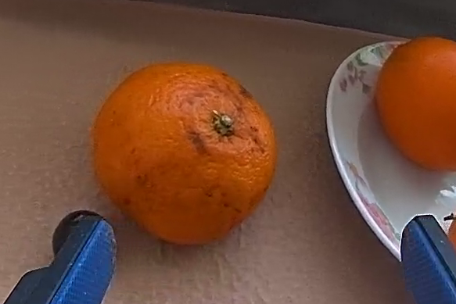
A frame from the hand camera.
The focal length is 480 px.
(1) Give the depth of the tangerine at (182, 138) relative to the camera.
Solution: 16.2 centimetres.
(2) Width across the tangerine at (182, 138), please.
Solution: 6.7 centimetres.
